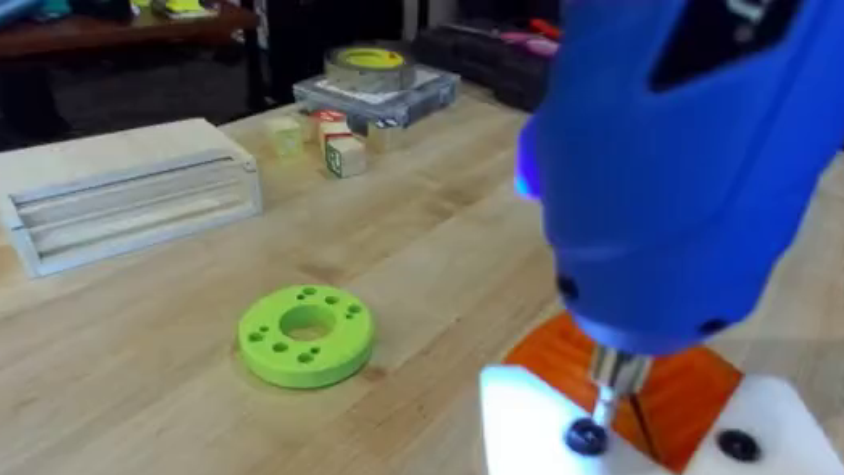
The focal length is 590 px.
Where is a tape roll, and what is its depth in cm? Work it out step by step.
Location: (368, 70)
Edge pixels: (326, 69), (413, 69)
Span in pixels = 413 - 326 = 87 px
Real span ≈ 10.7 cm
Distance = focal length * real span / span in pixels = 590 * 10.7 / 87 = 72.6 cm
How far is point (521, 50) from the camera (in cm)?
81.5
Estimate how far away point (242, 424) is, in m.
0.349
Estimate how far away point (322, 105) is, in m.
0.705
